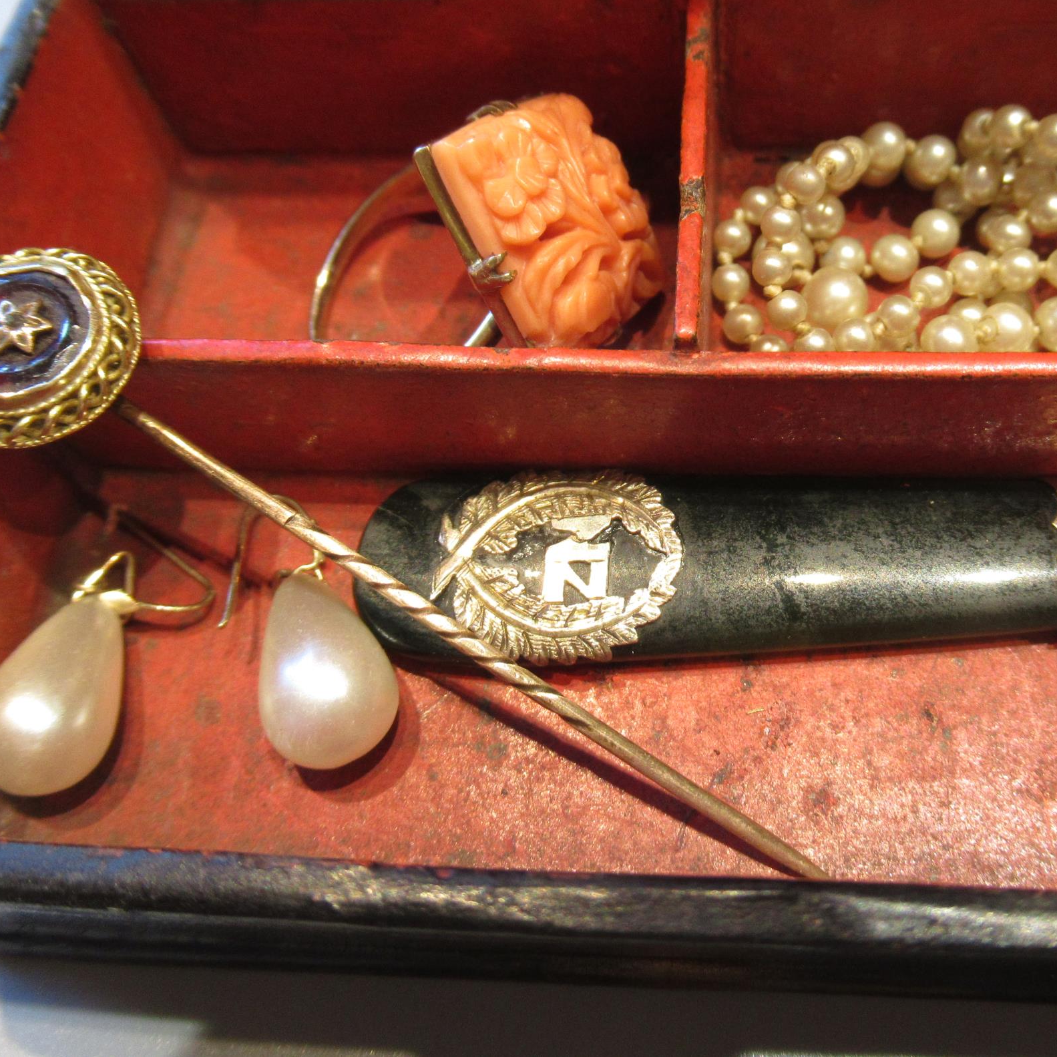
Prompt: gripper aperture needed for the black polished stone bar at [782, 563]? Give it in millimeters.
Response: I'd put it at 13 millimeters.

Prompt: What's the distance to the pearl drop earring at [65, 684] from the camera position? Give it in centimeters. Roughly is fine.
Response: 8 centimeters from the camera.

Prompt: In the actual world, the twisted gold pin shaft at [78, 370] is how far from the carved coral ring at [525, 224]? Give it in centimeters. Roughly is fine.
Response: Roughly 3 centimeters in a straight line.

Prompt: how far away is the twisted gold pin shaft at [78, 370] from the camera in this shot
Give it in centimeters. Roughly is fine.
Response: The depth is 8 centimeters.

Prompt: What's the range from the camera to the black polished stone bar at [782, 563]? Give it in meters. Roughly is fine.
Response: The depth is 0.09 meters.

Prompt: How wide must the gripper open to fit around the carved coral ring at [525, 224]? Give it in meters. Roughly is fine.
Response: Approximately 0.02 meters.

